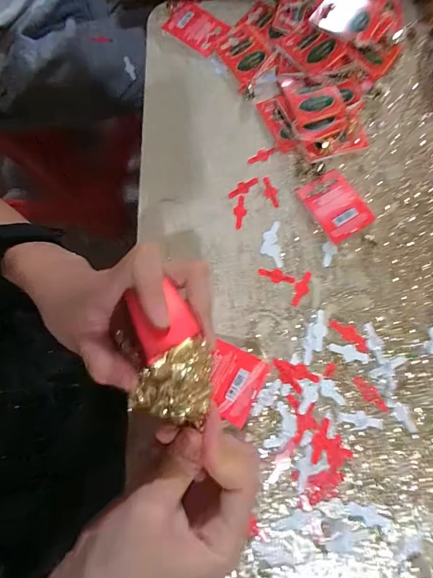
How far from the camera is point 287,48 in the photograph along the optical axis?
0.307m

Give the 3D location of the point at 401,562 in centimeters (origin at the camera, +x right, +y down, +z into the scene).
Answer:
(12.6, 17.6, 26.7)

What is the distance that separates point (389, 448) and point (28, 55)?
62.3 centimetres

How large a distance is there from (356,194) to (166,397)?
0.219m

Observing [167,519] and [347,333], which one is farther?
[347,333]

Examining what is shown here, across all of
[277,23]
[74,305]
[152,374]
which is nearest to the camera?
[152,374]

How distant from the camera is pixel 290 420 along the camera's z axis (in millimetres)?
284

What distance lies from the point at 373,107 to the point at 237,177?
145 millimetres

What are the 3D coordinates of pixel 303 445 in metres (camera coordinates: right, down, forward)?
(0.066, 0.107, 0.282)

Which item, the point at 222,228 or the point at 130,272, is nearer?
the point at 130,272

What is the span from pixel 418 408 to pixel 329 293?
0.104m

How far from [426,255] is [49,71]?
526mm

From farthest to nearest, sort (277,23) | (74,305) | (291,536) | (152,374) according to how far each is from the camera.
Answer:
(277,23) → (291,536) → (74,305) → (152,374)

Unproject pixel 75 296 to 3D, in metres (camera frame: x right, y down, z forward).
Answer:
(-0.088, -0.001, 0.250)

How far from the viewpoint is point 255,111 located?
316mm

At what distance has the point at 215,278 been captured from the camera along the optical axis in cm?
30.2

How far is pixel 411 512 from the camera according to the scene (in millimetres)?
270

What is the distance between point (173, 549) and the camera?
0.223 m

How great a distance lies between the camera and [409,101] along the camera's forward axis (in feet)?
1.000

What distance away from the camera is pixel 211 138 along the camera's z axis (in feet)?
1.053

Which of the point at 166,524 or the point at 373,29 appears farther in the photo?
the point at 373,29

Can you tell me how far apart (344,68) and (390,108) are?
2.30 inches

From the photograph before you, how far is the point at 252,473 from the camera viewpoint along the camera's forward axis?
224 millimetres
